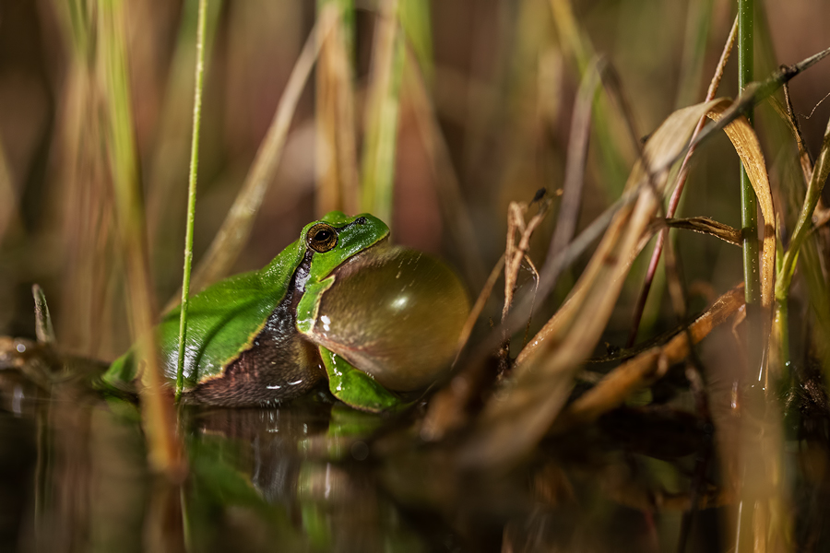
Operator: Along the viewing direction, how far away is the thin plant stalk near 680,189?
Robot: ~9.9 centimeters
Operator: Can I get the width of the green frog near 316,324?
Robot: ~2.5 centimeters
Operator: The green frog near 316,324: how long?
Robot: ~5.4 centimeters
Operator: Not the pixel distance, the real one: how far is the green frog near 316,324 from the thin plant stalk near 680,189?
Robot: ~5.3 centimeters
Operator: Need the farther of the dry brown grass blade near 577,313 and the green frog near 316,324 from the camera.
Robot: the green frog
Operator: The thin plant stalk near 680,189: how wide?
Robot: ~0.1 centimeters
